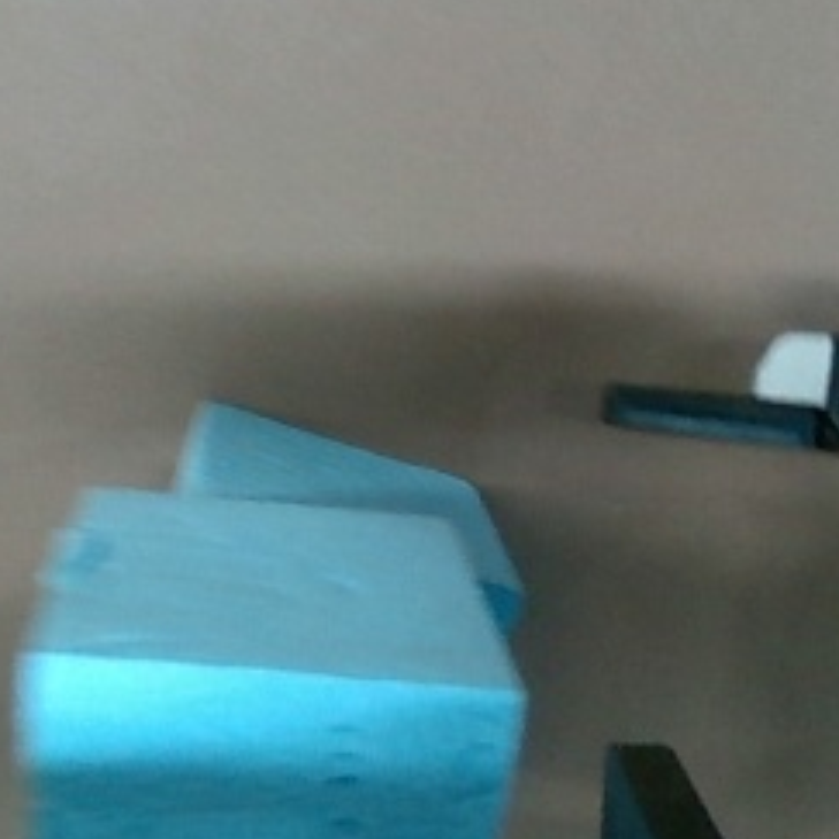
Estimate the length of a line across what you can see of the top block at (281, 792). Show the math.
Physical span: about 5.3 cm
Endpoints: (28, 784), (504, 800)
Apparent span = sqrt((504 - 28)^2 + (800 - 784)^2) = 476 px
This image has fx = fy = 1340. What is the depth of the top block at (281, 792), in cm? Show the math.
Depth = focal length * physical span / apparent span = 1340 * 5.3 / 476 = 14.9 cm
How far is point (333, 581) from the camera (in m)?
0.172
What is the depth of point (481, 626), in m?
0.164
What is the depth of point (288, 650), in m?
0.150
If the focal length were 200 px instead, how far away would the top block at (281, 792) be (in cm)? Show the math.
Depth = focal length * physical span / apparent span = 200 * 5.3 / 476 = 2.2 cm
